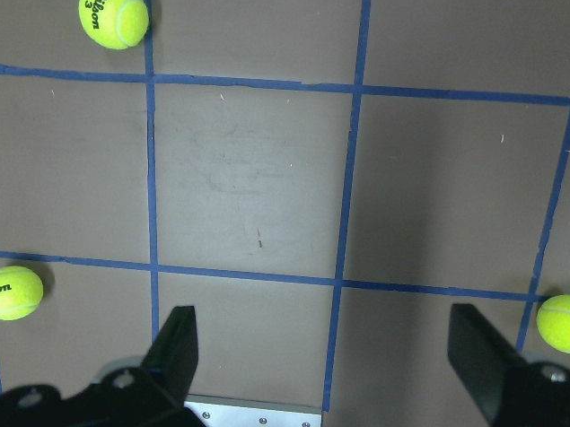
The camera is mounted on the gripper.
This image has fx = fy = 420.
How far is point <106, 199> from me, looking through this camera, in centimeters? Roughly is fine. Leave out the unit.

53

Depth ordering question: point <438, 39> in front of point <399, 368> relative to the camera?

Yes

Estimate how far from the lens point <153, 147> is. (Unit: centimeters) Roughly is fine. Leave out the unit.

50

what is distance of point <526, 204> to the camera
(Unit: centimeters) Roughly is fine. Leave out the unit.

49

